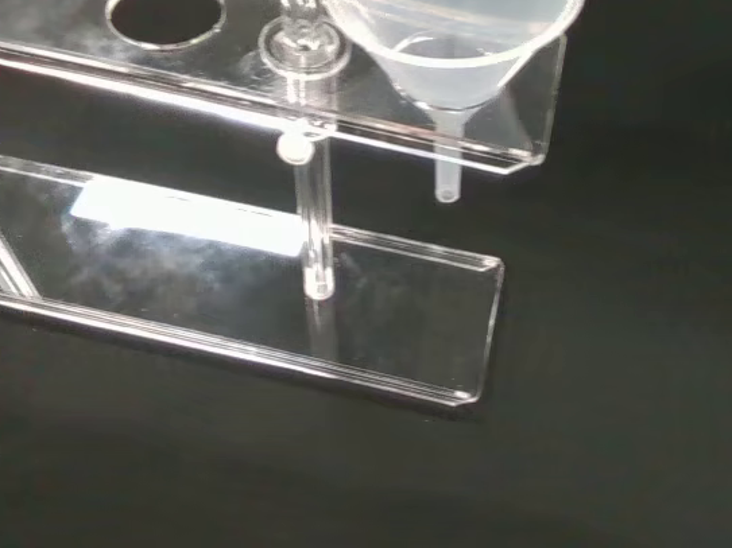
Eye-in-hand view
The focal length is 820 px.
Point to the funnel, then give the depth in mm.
(450, 15), 316 millimetres
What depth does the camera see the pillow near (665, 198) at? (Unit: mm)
No pillow visible
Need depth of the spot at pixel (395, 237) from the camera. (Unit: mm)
492
